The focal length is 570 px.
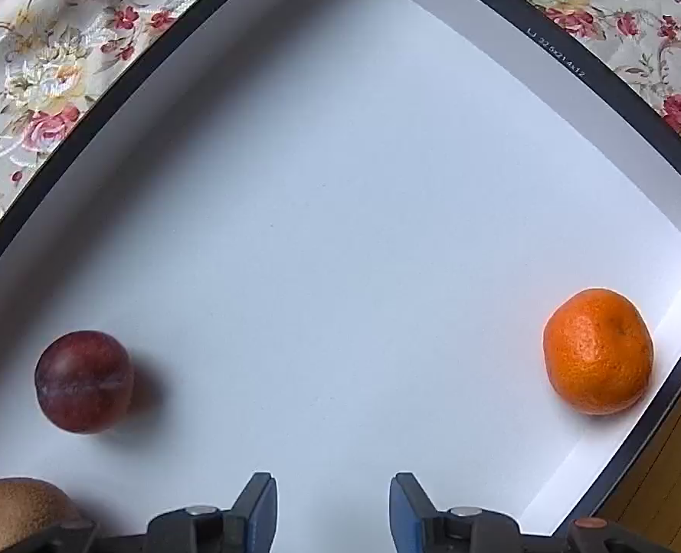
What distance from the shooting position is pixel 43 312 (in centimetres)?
19.9

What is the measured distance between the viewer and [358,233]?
0.207 metres

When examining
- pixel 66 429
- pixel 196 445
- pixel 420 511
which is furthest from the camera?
pixel 196 445

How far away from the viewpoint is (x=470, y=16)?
0.675 ft

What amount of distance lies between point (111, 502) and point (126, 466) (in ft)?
0.053

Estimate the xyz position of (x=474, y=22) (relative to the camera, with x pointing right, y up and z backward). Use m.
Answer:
(0.053, 0.102, -0.208)

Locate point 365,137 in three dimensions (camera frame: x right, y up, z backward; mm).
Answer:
(10, 53, -213)

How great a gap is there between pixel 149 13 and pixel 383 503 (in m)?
0.221

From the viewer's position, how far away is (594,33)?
0.747ft

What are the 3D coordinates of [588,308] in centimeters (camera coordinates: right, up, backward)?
(8.4, -0.9, -18.0)

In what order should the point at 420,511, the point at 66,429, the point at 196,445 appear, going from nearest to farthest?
the point at 420,511 < the point at 66,429 < the point at 196,445

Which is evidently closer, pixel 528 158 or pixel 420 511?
pixel 420 511

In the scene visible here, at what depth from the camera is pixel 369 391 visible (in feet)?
0.654

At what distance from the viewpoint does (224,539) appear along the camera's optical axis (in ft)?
0.297

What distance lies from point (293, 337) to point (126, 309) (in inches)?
2.48

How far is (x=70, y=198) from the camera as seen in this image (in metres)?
0.191

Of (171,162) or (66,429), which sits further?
(171,162)

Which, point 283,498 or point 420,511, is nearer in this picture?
point 420,511

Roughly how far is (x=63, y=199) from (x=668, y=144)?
220mm

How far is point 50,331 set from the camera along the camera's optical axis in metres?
0.198

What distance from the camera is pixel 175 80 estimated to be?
0.199 metres

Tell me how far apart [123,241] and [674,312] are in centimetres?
21.9

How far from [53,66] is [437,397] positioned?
0.694 feet
